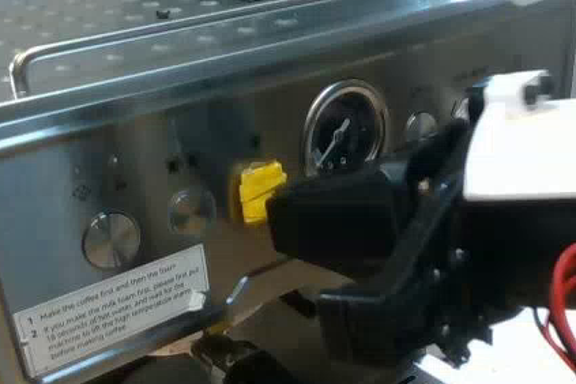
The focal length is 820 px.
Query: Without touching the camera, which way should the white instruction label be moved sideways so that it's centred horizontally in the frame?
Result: right
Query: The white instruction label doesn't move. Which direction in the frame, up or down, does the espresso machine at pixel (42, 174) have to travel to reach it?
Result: down
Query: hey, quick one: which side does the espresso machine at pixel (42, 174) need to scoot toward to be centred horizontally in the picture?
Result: right
